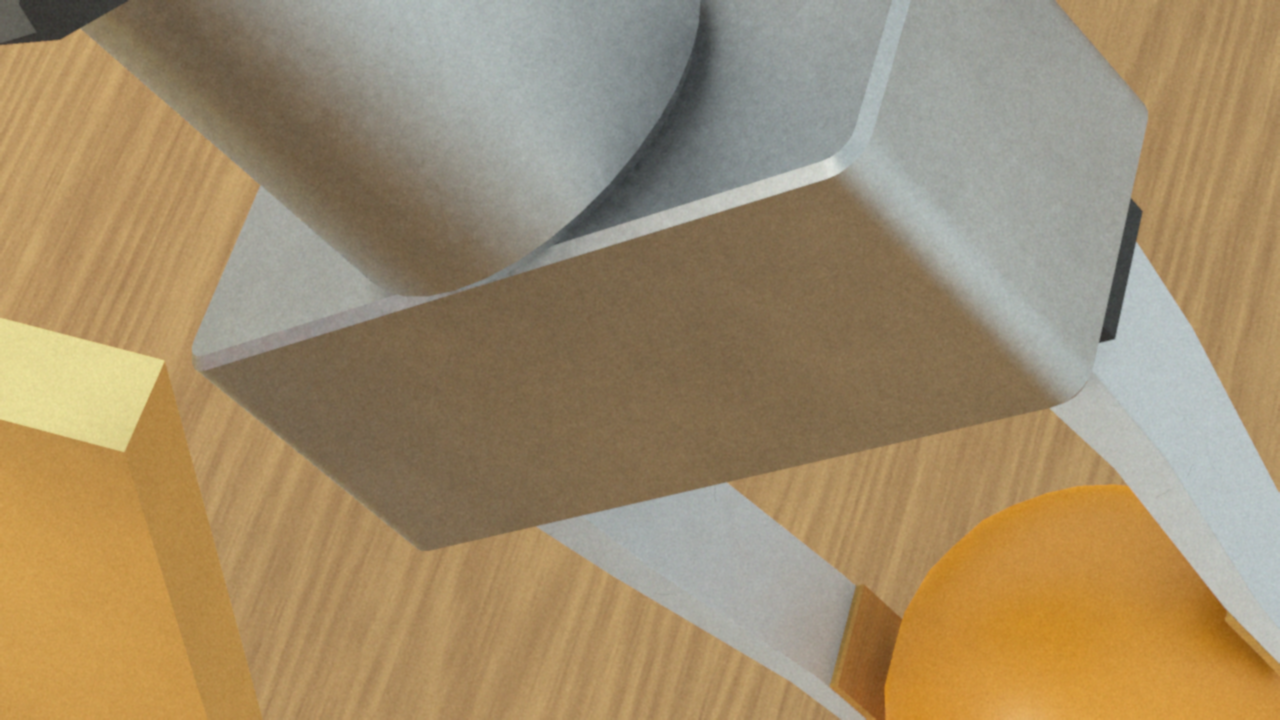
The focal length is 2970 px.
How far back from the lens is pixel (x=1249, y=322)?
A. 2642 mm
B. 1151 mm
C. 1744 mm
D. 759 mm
C
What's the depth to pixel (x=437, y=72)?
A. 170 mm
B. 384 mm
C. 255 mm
B
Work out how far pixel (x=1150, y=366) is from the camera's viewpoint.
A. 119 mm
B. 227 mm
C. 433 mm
C
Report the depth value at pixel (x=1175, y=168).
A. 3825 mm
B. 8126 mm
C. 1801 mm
C
